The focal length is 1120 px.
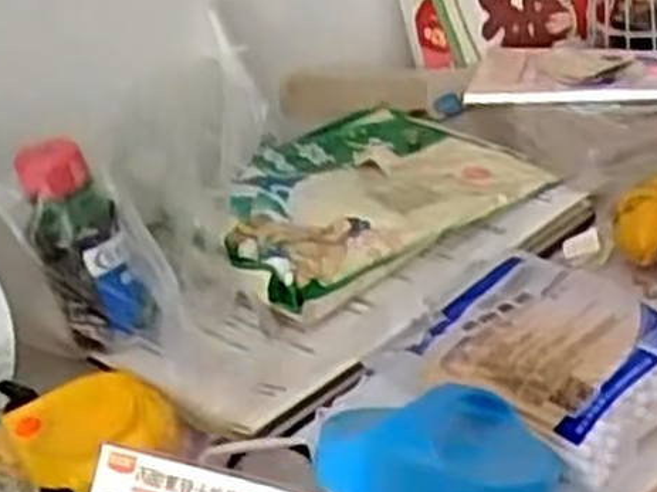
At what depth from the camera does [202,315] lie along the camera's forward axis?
583 millimetres

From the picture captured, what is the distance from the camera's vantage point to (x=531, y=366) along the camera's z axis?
0.470 meters

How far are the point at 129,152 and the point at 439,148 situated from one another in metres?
0.178

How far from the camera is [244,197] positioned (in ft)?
1.993

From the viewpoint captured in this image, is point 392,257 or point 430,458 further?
point 392,257

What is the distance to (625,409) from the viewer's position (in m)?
0.444

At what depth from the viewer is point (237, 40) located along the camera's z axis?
2.237 ft

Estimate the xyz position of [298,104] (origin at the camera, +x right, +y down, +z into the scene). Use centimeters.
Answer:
(-1.6, -8.7, 72.6)

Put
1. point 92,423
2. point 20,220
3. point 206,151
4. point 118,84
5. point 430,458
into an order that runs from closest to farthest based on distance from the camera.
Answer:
point 430,458 < point 92,423 < point 20,220 < point 206,151 < point 118,84

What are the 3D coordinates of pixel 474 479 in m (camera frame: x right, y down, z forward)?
(0.050, 0.082, 0.386)

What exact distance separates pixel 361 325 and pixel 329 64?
0.793 feet

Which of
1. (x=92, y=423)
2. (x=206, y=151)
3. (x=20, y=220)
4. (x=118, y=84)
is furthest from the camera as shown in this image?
(x=118, y=84)

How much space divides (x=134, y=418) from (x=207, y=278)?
10.8 cm

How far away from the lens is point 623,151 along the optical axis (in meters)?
0.610

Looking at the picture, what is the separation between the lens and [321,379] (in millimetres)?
524

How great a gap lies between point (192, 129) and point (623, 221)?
0.224 m

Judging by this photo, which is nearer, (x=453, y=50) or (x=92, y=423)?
(x=92, y=423)

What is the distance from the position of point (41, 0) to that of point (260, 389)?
0.301 metres

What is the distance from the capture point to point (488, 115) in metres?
0.710

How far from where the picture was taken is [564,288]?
0.512 metres

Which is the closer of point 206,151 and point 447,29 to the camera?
point 206,151

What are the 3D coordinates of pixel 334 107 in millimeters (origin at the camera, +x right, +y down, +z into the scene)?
(6, -87, 732)

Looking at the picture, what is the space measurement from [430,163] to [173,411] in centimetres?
23.3
